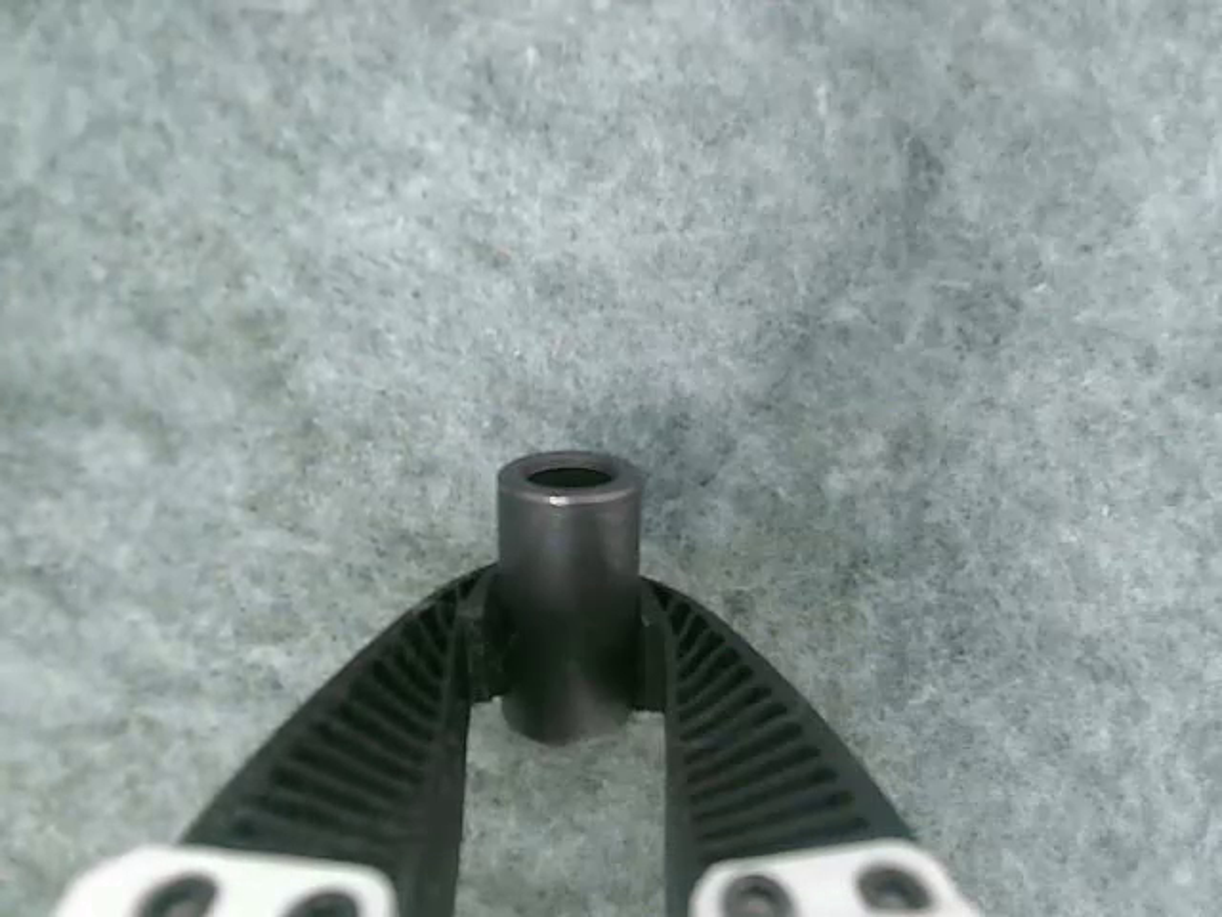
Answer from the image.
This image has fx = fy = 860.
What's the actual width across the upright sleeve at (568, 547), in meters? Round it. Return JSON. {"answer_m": 0.02}
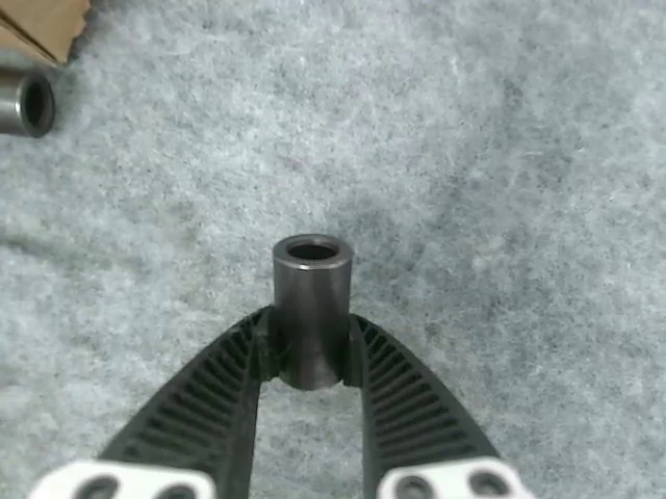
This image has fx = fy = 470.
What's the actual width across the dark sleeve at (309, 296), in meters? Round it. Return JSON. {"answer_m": 0.02}
